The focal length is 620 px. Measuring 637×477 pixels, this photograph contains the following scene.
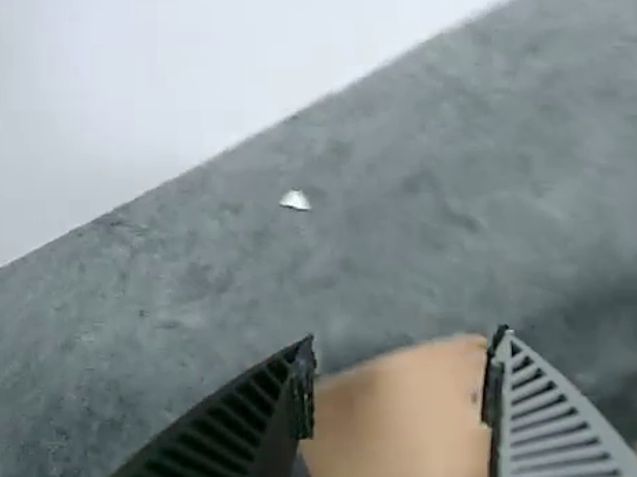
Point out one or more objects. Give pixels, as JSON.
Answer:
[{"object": "paper cup", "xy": [399, 470]}]

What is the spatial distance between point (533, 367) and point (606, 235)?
157mm

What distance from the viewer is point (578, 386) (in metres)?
0.225

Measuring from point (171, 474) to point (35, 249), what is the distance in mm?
262

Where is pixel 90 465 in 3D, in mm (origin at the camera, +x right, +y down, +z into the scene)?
(-97, 96, 263)

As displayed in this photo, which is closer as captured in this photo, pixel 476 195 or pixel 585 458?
pixel 585 458

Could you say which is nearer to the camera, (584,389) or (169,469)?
(169,469)

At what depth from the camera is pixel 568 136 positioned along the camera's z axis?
0.271m

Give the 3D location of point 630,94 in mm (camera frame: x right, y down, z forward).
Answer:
(136, -63, 271)

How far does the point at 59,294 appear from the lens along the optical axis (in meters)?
0.307

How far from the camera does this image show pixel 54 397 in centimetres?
28.2

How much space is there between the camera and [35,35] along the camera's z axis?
0.235 meters

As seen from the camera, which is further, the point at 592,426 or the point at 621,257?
the point at 621,257

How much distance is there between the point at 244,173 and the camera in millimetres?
309

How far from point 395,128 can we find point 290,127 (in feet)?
0.175

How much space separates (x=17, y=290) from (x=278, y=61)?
0.568ft

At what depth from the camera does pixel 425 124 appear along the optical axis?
293mm

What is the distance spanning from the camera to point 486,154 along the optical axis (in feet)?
0.911
